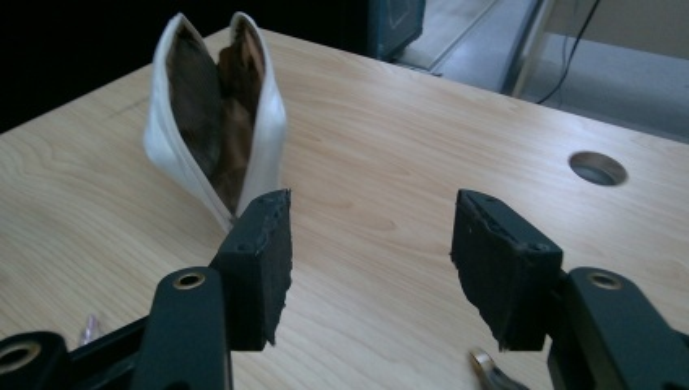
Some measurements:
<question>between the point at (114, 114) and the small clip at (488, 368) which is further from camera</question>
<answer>the point at (114, 114)</answer>
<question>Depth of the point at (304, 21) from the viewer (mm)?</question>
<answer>1329 mm</answer>
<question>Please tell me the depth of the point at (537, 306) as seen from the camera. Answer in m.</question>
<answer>0.069 m</answer>
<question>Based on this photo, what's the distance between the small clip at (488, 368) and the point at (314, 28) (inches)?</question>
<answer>53.7 in</answer>
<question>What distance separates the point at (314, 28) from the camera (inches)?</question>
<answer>52.7 in</answer>
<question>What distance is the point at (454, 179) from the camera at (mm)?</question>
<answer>324 mm</answer>
